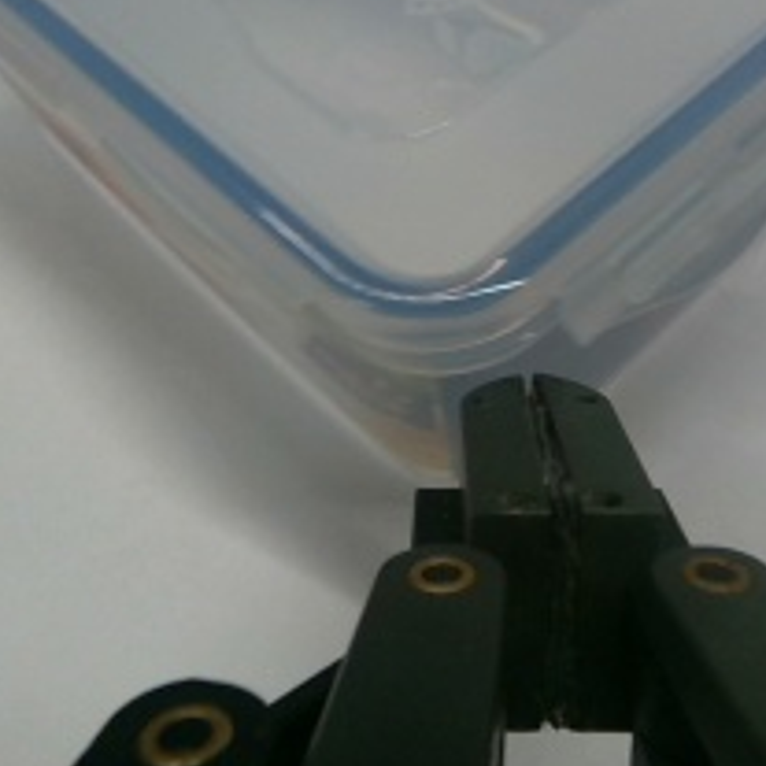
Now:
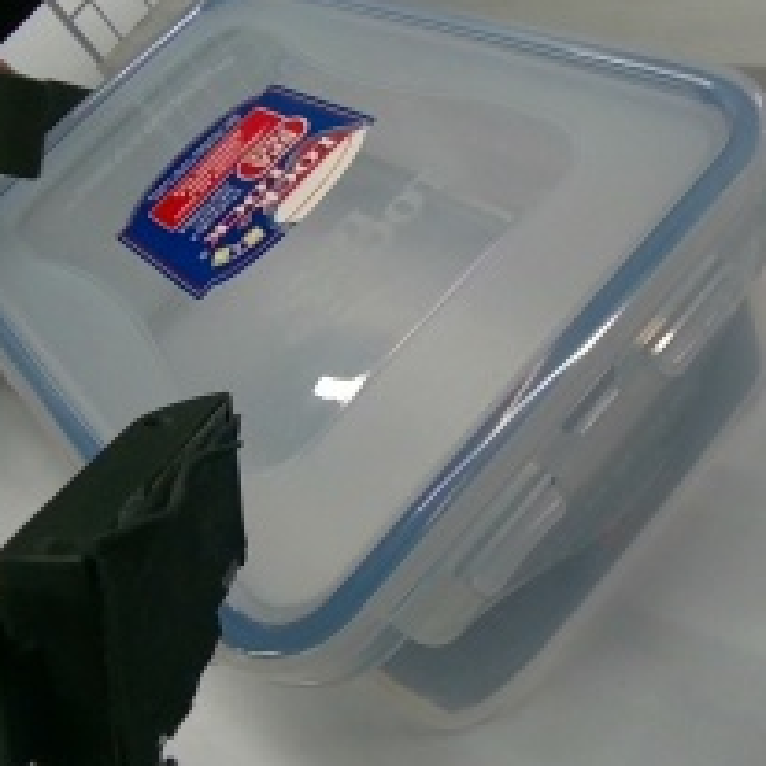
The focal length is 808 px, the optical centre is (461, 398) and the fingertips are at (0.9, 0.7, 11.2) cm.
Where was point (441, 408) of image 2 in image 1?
[608, 104]
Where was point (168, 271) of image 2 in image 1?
out of view
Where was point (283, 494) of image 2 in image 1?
[421, 163]
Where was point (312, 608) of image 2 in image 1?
[470, 275]
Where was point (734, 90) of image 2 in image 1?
out of view
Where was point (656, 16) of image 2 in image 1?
out of view
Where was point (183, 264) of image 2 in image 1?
out of view
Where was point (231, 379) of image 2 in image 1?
[328, 42]
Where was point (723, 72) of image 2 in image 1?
out of view
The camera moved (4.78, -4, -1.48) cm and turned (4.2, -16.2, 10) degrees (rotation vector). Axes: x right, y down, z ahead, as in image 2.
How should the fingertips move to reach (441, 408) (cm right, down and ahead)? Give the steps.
Same point in image 1: (608, 104)
Lens distortion: small
Without the rotation = (608, 104) rotated by (-4.2, 16.2, -10) degrees = (801, 104)
Parallax in x = 801 - 441 = 360 px
Pixels from centre = 801 - 461 = 340 px
Depth = (focal length * move right - pixels from centre * move ahead) / parallax = (808 * 4.78 - 340 * (-1.48)) / 360 = (3862.24 - (-503.2)) / 360 = 4365.44 / 360 = 12.1 cm
Right of the camera = (x - centre x) * depth / focal length = (441 - 461) * 12.1 / 808 = -0.3 cm
Down from the camera = (y - centre y) * depth / focal length = (408 - 398) * 12.1 / 808 = 0.1 cm
From the fingertips = (right, down, depth) - fingertips = (-0.3, 0.1, 12.1) - (0.9, 0.7, 11.2) = (-1.2, -0.6, 0.9) cm
Would the fingertips close on that exact spot? maybe
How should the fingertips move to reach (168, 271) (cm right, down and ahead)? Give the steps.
Same point in image 1: out of view, so can't triangulate
Depth by eye ≈ 16.4 cm
Right of the camera = (x - centre x) * depth / focal length = (168 - 461) * 16.4 / 808 = -5.9 cm
Down from the camera = (y - centre y) * depth / focal length = (271 - 398) * 16.4 / 808 = -2.6 cm
From the fingertips = (right, down, depth) - fingertips = (-5.9, -2.6, 16.4) - (0.9, 0.7, 11.2) = (-6.8, -3.3, 5.2) cm
Would the fingertips close on that exact spot? no
